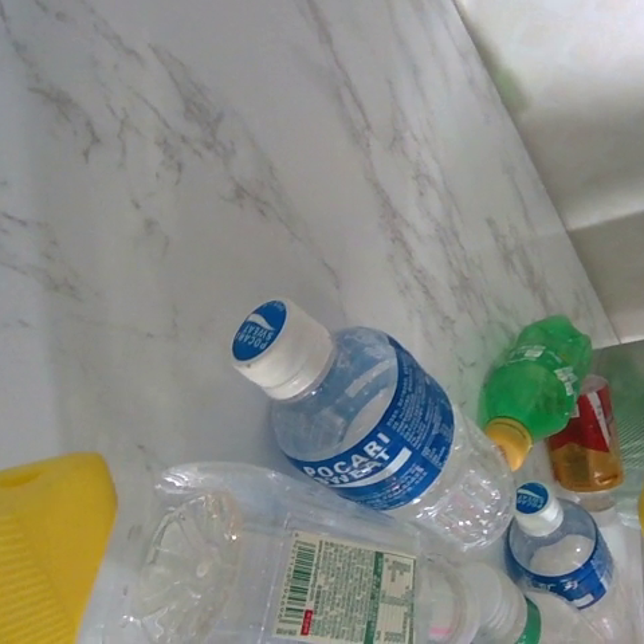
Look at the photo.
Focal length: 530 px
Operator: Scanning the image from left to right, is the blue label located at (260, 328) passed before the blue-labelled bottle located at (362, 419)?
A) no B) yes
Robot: B
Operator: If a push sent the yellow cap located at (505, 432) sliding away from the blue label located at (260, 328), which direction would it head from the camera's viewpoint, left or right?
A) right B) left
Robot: A
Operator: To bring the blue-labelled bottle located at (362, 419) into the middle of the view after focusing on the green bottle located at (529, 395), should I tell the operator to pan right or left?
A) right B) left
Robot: B
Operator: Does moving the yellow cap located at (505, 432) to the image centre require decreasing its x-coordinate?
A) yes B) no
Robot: A
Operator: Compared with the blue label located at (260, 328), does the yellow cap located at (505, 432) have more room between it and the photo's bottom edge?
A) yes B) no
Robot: B
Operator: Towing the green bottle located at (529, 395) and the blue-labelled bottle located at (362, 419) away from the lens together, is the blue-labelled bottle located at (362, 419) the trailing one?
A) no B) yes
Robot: B
